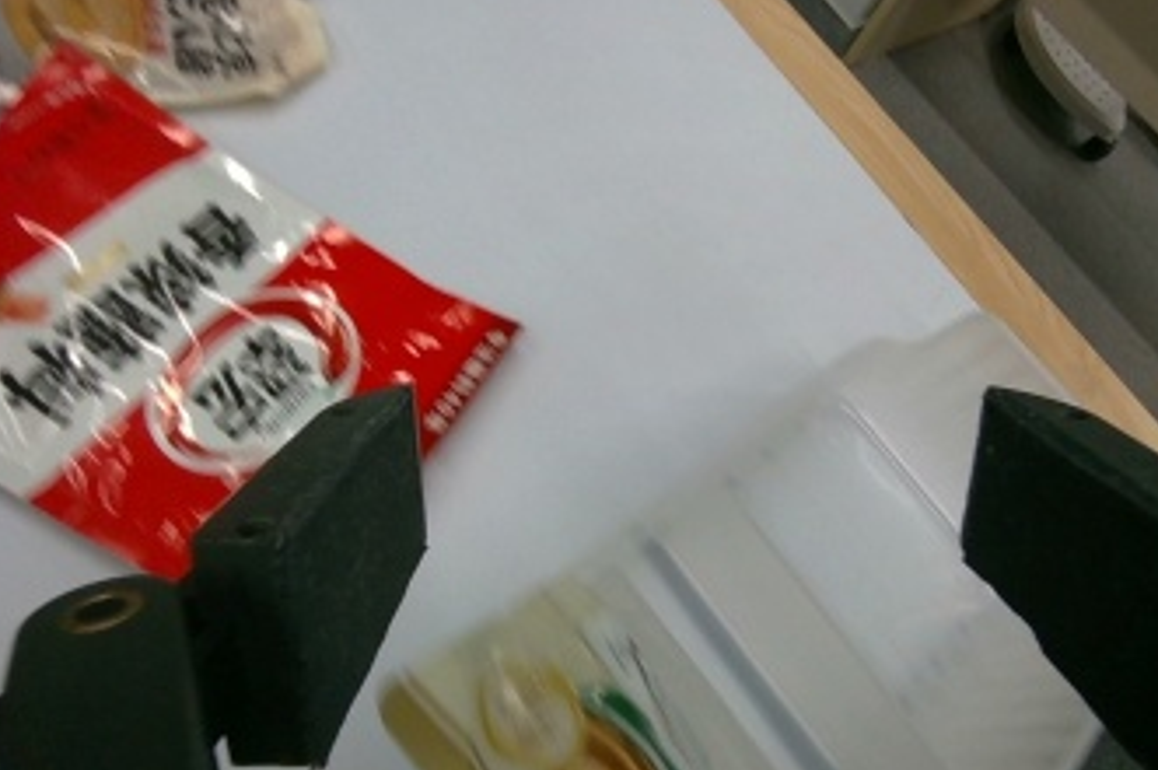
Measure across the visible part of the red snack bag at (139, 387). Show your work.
Physical span ≈ 15.6 cm
Endpoints: (59, 517), (266, 184)
Span in pixels = sqrt((266 - 59)^2 + (517 - 184)^2) = 392 px
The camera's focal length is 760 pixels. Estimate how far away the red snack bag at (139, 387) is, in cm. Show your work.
Distance = focal length * physical span / span in pixels = 760 * 15.6 / 392 = 30.2 cm
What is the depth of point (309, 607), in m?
0.068
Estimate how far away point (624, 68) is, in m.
0.445
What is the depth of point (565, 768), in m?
0.156
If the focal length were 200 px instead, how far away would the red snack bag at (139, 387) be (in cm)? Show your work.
Distance = focal length * physical span / span in pixels = 200 * 15.6 / 392 = 8.0 cm
